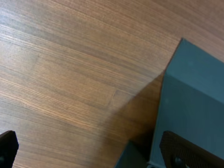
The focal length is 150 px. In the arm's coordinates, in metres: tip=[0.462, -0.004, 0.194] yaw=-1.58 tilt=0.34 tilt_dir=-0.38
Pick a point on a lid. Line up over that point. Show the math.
Lid: pixel (202, 107)
Where the gripper would land: (76, 86)
Error right in the image ≈ 0.271 m
Error up in the image ≈ -0.048 m
Image right, in the arm's axes = (cos(yaw), sin(yaw)) = (cos(-1.58), sin(-1.58)) = (-0.009, -1.000)
Image up, in the arm's axes = (-sin(yaw), cos(yaw)) = (1.000, -0.009)
Move = error right * image right + error up * image up = 0.271 * (-0.009, -1.000) + (-0.048) * (1.000, -0.009) = (-0.050, -0.271) m
New position = tip + move = (0.462, -0.004) + (-0.050, -0.271) = (0.412, -0.275) m
Distance to move = sqrt((-0.050)^2 + (-0.271)^2) = 0.276 m
Lined up before the move (within 0.02 m)? 0.276 >= 0.02, so no
